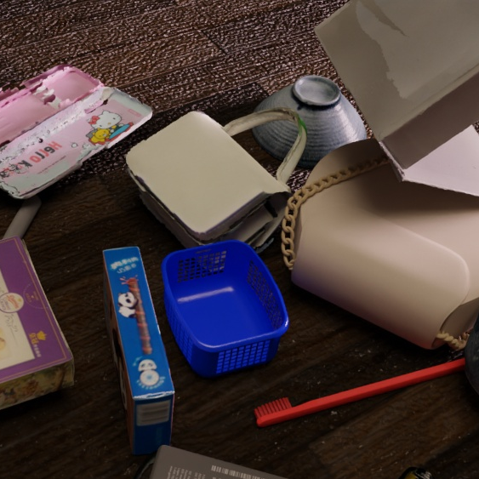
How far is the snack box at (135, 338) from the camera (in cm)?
64.3
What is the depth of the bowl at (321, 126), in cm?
89.0
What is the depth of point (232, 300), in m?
0.665
